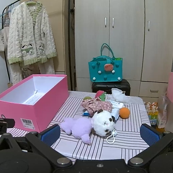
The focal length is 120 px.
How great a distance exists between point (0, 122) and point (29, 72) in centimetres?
153.2

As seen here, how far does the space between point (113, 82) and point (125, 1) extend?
0.830 metres

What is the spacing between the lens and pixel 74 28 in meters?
1.167

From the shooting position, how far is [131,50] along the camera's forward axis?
113.9 centimetres

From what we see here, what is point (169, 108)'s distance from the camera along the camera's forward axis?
1.058 metres

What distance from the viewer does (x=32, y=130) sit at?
1.166 ft

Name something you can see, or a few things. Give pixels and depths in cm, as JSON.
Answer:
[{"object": "purple plush", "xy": [78, 128], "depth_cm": 34.4}, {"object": "floral cloth", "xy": [97, 105], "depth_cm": 41.0}, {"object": "orange ball", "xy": [124, 112], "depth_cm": 41.9}, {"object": "white panda plush", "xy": [103, 123], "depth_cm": 32.4}, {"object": "fluffy robe", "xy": [31, 35], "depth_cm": 102.5}, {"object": "open pink box", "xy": [35, 108], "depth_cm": 33.0}]

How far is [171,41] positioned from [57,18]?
4.158 feet

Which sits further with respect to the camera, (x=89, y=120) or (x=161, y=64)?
(x=161, y=64)

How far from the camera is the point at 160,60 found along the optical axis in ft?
3.619

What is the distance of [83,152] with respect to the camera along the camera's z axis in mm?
296

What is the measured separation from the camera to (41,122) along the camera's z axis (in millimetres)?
365

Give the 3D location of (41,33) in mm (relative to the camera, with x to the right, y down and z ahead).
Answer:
(-478, -564, 1163)

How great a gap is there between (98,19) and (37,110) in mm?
1073

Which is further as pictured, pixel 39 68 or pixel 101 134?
pixel 39 68

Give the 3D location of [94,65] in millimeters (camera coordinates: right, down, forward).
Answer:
(71, -183, 1083)

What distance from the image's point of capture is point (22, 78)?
1094mm
